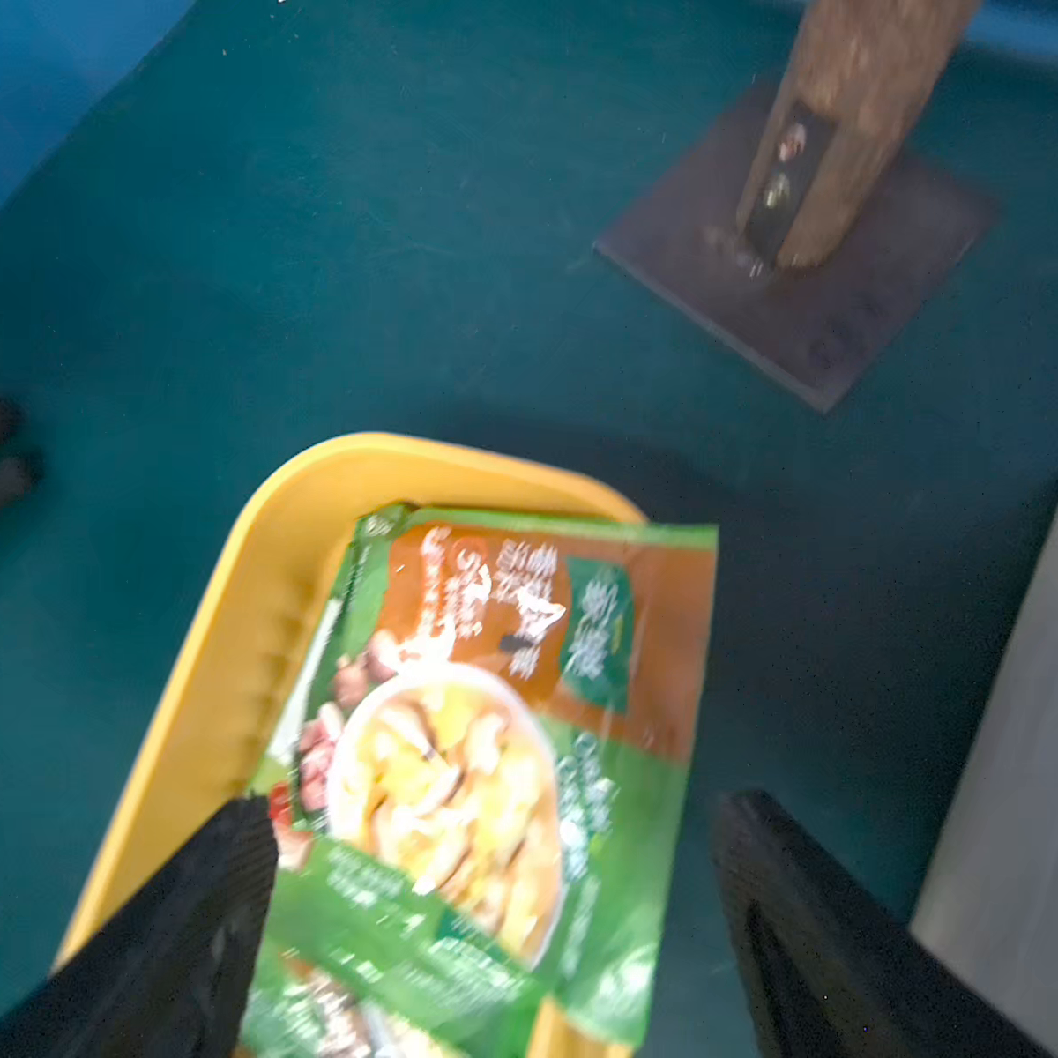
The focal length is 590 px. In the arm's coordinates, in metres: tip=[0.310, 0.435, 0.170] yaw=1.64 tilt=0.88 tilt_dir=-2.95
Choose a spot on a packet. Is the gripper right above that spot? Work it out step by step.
Packet: pixel (473, 777)
Where the gripper would land: (531, 807)
Error right in the picture ≈ -0.021 m
Error up in the picture ≈ 0.007 m
Picture right, in the arm's axes = (cos(yaw), sin(yaw)) = (cos(1.64), sin(1.64)) = (-0.069, 0.998)
Picture up, in the arm's axes = (-sin(yaw), cos(yaw)) = (-0.998, -0.069)
Move = error right × picture right + error up × picture up = -0.021 × (-0.069, 0.998) + 0.007 × (-0.998, -0.069) = (-0.006, -0.021) m
New position = tip + move = (0.310, 0.435) + (-0.006, -0.021) = (0.304, 0.414) m
Length of the move = √((-0.006)² + (-0.021)²) = 0.022 m
Lined up (within 0.02 m)? 0.022 ≥ 0.02, so no
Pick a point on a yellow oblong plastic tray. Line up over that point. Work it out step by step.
Yellow oblong plastic tray: pixel (262, 604)
Where the gripper would land: (531, 807)
Error right in the picture ≈ -0.110 m
Error up in the picture ≈ 0.067 m
Picture right, in the arm's axes = (cos(yaw), sin(yaw)) = (cos(1.64), sin(1.64)) = (-0.069, 0.998)
Picture up, in the arm's axes = (-sin(yaw), cos(yaw)) = (-0.998, -0.069)
Move = error right × picture right + error up × picture up = -0.110 × (-0.069, 0.998) + 0.067 × (-0.998, -0.069) = (-0.059, -0.114) m
New position = tip + move = (0.310, 0.435) + (-0.059, -0.114) = (0.251, 0.321) m
Length of the move = √((-0.059)² + (-0.114)²) = 0.128 m
Lined up to begin with (within 0.02 m)? 0.128 ≥ 0.02, so no
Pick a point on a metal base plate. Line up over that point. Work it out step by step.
Metal base plate: pixel (808, 321)
Where the gripper would land: (531, 807)
Error right in the picture ≈ 0.135 m
Error up in the picture ≈ 0.198 m
Picture right, in the arm's axes = (cos(yaw), sin(yaw)) = (cos(1.64), sin(1.64)) = (-0.069, 0.998)
Picture up, in the arm's axes = (-sin(yaw), cos(yaw)) = (-0.998, -0.069)
Move = error right × picture right + error up × picture up = 0.135 × (-0.069, 0.998) + 0.198 × (-0.998, -0.069) = (-0.207, 0.121) m
New position = tip + move = (0.310, 0.435) + (-0.207, 0.121) = (0.103, 0.556) m
Length of the move = √((-0.207)² + 0.121²) = 0.240 m
Lined up to begin with (within 0.02 m)? 0.240 ≥ 0.02, so no
